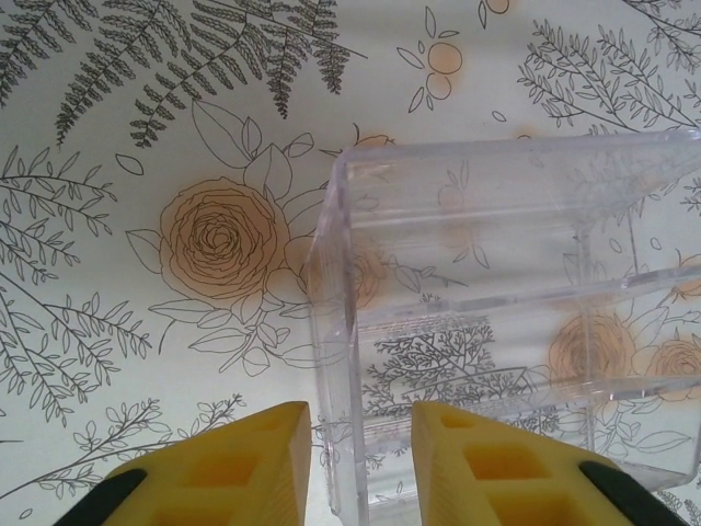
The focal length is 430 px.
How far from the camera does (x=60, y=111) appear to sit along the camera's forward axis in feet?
0.414

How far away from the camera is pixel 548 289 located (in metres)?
0.164

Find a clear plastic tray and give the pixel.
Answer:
[504, 274]

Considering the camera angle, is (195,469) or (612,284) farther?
(612,284)

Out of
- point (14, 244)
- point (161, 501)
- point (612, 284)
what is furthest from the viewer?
point (612, 284)

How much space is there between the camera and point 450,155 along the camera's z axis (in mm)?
152

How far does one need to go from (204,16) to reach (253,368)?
0.373 ft

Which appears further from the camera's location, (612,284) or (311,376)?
(612,284)

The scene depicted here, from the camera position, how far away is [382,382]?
152 millimetres

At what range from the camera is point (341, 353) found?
5.28 inches

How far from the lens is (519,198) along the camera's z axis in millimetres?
159

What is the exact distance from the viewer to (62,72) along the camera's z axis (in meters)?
0.126

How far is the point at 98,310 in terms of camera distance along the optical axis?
0.132 m

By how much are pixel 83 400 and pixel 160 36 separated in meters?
0.116

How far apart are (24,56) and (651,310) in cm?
23.8

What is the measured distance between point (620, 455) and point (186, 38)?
0.225 metres

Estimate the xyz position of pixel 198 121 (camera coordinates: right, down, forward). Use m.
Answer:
(-0.049, -0.045, 0.134)

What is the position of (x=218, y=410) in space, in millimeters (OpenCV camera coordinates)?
(-45, 49, 141)
